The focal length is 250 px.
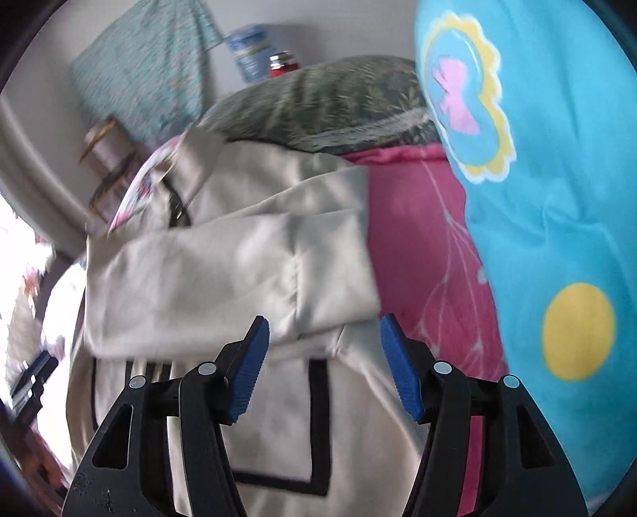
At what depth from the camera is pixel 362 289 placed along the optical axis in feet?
0.601

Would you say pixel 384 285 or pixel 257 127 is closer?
pixel 384 285

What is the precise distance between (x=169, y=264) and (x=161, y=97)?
1.827m

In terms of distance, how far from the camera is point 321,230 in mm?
219

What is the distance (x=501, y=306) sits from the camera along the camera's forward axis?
164mm

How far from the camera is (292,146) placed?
0.283m

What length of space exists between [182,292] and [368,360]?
0.646ft

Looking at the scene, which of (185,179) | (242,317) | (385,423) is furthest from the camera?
(185,179)

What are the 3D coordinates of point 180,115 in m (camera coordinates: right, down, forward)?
(-1.073, -1.076, 1.346)

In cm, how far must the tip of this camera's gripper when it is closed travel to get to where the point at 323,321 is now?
5.1

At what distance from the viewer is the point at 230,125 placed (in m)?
0.296

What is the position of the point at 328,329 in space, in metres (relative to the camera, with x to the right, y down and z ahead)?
(0.002, 0.051, 0.180)

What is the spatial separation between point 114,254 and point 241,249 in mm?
277

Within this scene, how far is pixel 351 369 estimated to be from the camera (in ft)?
0.561

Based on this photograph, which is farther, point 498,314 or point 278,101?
point 278,101

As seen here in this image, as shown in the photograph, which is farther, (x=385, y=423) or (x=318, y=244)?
(x=318, y=244)

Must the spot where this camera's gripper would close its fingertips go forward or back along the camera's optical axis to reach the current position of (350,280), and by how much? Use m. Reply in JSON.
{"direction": "forward", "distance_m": 0.060}

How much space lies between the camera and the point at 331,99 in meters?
0.285

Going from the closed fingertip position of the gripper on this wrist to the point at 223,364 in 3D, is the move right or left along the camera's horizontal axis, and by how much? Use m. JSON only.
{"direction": "left", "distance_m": 0.037}

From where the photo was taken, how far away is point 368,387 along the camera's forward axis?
162 mm

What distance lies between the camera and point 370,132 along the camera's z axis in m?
0.283

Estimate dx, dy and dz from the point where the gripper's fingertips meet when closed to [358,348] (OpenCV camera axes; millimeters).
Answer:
(22, 26, 40)

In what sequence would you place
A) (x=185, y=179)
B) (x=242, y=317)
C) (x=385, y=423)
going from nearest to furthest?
(x=385, y=423), (x=242, y=317), (x=185, y=179)

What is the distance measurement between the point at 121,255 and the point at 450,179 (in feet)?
1.538

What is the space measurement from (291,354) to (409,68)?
387 mm

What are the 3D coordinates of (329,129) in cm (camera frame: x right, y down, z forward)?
(0.4, -16.9, 28.3)

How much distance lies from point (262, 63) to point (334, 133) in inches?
51.06
